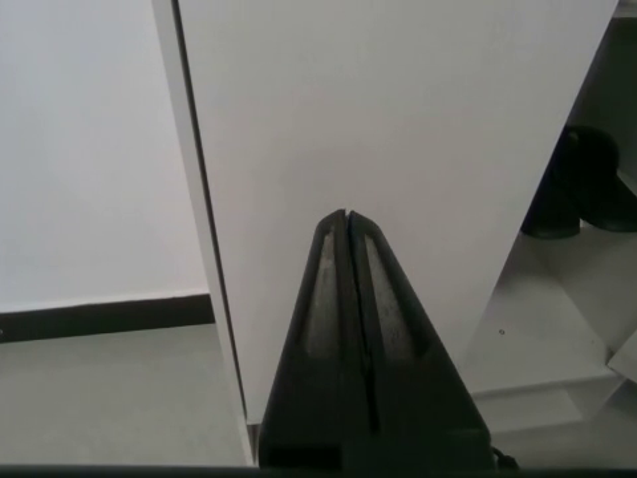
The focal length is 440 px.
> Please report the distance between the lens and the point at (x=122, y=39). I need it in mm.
445
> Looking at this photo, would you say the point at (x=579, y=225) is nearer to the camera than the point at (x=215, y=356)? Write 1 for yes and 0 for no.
1
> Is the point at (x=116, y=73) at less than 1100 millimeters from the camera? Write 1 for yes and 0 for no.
1
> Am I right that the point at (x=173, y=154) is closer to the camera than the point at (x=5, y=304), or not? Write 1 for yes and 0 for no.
1
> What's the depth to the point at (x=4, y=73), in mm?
448
